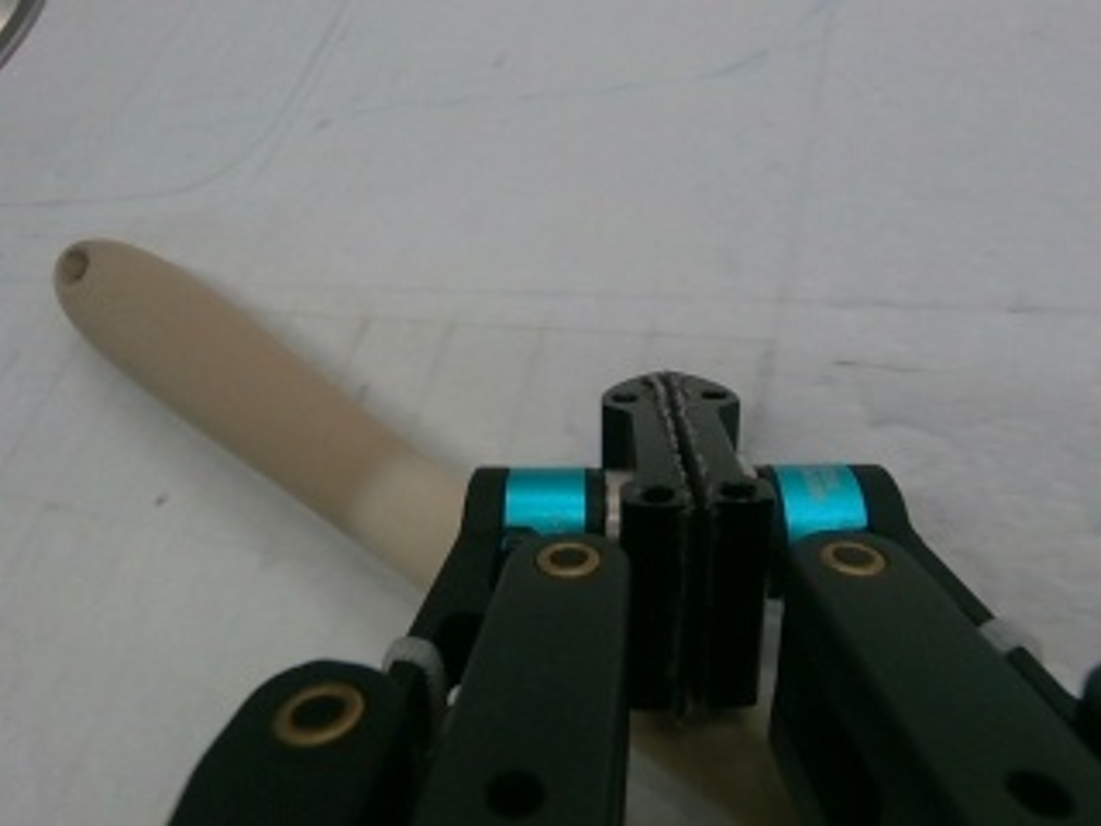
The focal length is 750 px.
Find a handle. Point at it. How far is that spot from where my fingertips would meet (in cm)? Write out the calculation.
Where the fingertips would meet: pixel (644, 455), depth ≈ 11.2 cm
Handle: pixel (173, 335), depth ≈ 13.3 cm
Ahead = object depth - fingertip depth = 13.3 - 11.2 = 2.1 cm
Right of the fingertips ≈ -8.2 cm
Down from the fingertips ≈ -2.0 cm
Total distance = √(ahead² + right² + down²) = √(2.1² + (-8.2)² + (-2.0)²) = 8.7 cm
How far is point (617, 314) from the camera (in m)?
0.129
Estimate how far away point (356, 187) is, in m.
0.168
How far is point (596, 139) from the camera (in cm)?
15.1
